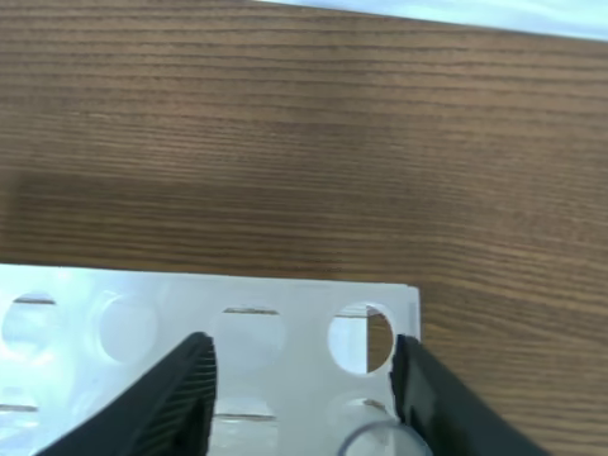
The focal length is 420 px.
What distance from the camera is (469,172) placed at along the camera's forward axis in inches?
8.98

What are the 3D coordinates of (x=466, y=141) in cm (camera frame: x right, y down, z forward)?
(9.1, -4.9, 23.3)

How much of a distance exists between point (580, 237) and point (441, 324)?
93mm

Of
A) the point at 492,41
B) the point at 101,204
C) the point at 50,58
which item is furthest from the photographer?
the point at 492,41

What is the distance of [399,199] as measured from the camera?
0.727 feet

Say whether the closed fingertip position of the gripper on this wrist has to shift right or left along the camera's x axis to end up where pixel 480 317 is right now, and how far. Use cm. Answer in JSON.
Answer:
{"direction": "right", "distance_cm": 8.9}

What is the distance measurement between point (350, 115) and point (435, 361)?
175mm

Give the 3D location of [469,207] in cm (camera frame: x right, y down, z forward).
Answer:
(8.9, -1.1, 22.3)

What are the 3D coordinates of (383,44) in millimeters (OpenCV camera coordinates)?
(47, -109, 247)

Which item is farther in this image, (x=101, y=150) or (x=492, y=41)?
(x=492, y=41)

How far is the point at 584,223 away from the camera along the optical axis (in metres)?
0.22

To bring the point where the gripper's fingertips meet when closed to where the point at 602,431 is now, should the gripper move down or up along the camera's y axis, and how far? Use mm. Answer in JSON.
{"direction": "down", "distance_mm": 66}

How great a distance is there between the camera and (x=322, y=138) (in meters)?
0.23

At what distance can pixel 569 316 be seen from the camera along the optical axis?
0.21 metres

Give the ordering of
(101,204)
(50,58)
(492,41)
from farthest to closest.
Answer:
1. (492,41)
2. (50,58)
3. (101,204)

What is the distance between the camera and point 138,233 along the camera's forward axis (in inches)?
8.12

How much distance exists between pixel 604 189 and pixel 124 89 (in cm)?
27.2

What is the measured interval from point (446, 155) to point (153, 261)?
16.5cm

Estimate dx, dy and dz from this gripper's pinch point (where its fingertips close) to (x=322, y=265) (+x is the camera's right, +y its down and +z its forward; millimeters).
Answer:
(9, -13, 110)

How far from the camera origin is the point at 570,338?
0.21 m

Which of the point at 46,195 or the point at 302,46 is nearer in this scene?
the point at 46,195

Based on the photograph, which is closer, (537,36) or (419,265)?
(419,265)

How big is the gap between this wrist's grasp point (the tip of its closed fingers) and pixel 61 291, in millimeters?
67

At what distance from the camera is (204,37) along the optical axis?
239 millimetres

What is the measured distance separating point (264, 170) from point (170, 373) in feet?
0.50

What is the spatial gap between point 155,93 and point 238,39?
0.06 metres

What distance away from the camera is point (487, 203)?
224 mm
